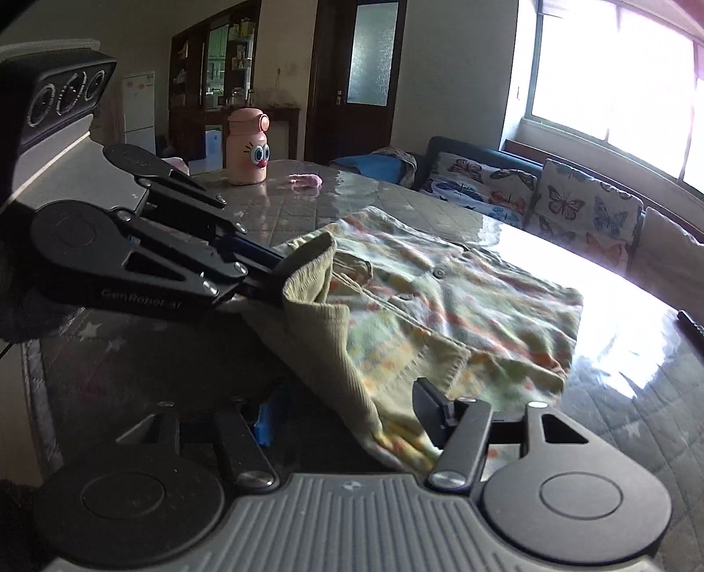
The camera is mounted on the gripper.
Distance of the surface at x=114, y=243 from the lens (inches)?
4.0 inches
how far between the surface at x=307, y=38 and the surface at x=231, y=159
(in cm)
253.0 centimeters
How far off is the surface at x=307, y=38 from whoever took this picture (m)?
2.093 meters
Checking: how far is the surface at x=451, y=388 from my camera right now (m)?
0.205 meters
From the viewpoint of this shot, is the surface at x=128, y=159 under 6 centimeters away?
No
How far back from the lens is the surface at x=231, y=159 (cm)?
56.1 centimeters
